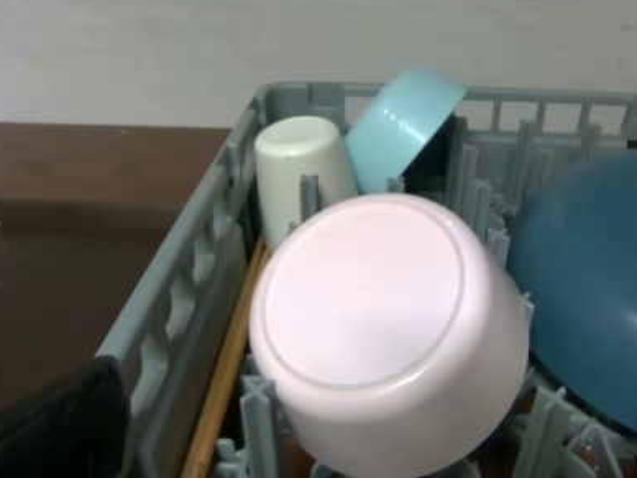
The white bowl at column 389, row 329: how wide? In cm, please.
9.2 centimetres
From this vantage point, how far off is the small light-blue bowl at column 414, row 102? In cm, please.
38.4 centimetres
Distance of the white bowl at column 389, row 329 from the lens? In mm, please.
181 millimetres
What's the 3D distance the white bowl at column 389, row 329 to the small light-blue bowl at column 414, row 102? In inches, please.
9.2 inches
